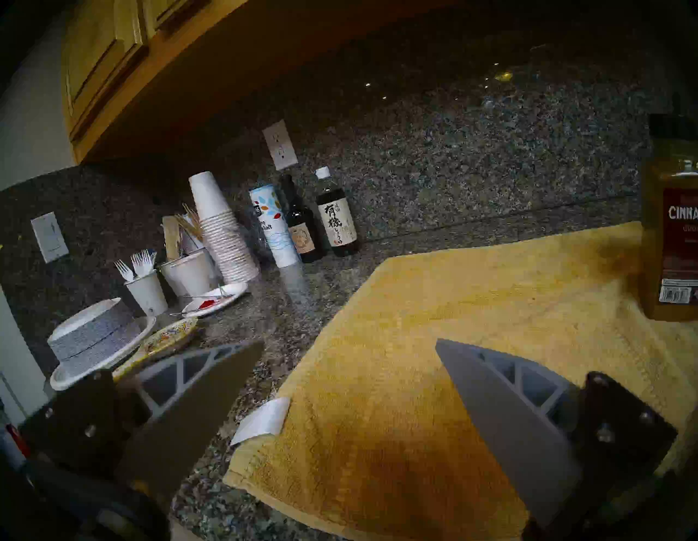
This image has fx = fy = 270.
sensor-to-pixel (181, 351) distance	401 millimetres
pixel (147, 141) vs pixel (464, 426) farther	pixel (147, 141)
depth to pixel (408, 300)	334 millimetres
pixel (496, 186) z-depth	538 millimetres
depth at pixel (336, 241)	610 millimetres
pixel (424, 86) observed depth	502 millimetres
